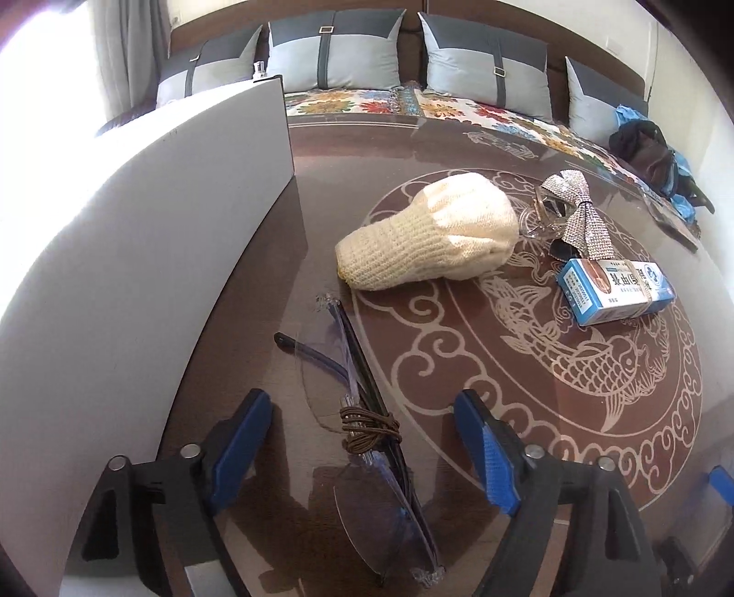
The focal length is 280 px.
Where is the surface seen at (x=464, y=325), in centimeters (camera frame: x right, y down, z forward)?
(5.6, 0.4, 14.3)

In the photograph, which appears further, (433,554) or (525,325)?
(525,325)

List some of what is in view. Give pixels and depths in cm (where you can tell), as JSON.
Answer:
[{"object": "knitted glove", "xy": [431, 239], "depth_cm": 13.2}, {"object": "white box", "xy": [137, 275], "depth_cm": 8.8}, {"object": "blue carton", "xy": [615, 289]}, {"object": "brown elastic band", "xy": [369, 427]}, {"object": "glittery bow clip", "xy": [578, 211], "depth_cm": 14.1}, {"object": "table", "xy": [458, 340], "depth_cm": 13.8}]

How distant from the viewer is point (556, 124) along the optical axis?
2.504 feet

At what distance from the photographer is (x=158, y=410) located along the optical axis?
0.105 m

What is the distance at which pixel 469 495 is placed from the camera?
0.095 metres

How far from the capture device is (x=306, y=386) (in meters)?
0.126

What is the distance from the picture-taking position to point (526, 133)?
1.920 ft

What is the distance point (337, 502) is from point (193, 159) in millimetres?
170

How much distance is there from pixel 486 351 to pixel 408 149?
252 millimetres

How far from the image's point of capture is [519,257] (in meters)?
0.174

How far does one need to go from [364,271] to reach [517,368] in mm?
93

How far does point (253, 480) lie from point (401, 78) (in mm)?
1269

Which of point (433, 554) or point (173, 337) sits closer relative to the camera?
point (433, 554)

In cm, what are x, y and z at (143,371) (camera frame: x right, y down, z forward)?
(-9.4, 2.3, 9.5)

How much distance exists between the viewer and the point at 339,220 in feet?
0.639

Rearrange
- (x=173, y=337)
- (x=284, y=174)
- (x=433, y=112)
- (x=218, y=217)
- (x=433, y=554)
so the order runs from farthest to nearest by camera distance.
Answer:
1. (x=433, y=112)
2. (x=284, y=174)
3. (x=218, y=217)
4. (x=173, y=337)
5. (x=433, y=554)

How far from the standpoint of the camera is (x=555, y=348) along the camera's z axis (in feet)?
0.436
